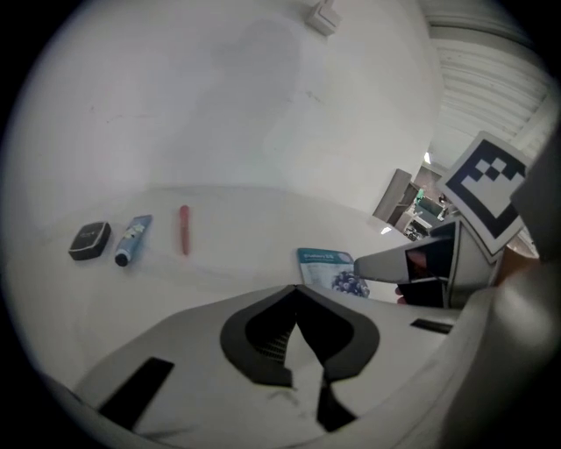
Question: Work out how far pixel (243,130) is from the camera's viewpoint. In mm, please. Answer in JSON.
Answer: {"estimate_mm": 285}

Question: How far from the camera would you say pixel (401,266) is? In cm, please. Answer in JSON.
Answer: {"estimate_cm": 8.6}

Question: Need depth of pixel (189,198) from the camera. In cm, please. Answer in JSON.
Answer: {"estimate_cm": 25.3}

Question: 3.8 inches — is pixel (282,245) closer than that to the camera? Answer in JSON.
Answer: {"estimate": false}

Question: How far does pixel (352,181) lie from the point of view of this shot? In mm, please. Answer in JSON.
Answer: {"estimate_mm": 609}

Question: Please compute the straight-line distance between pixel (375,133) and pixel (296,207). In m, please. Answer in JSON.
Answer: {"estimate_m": 0.582}

